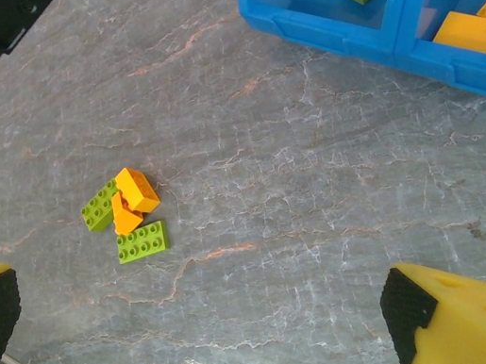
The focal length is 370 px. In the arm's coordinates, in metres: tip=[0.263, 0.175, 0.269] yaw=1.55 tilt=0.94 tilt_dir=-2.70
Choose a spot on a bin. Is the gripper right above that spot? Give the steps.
Bin: pixel (317, 23)
Spot straight below the gripper: (363, 277)
Offset right in the image ≈ 0.004 m
Offset up in the image ≈ 0.208 m
Image right, in the arm's axes = (cos(yaw), sin(yaw)) = (cos(1.55), sin(1.55)) = (0.021, 1.000)
Image up, in the arm's axes = (-sin(yaw), cos(yaw)) = (-1.000, 0.021)
Move = offset right · image right + offset up · image up = 0.004 · (0.021, 1.000) + 0.208 · (-1.000, 0.021) = (-0.208, 0.008) m
New position = tip + move = (0.263, 0.175) + (-0.208, 0.008) = (0.055, 0.183) m
Length of the move = √((-0.208)² + 0.008²) = 0.208 m
Lined up (within 0.02 m)? 0.208 ≥ 0.02, so no
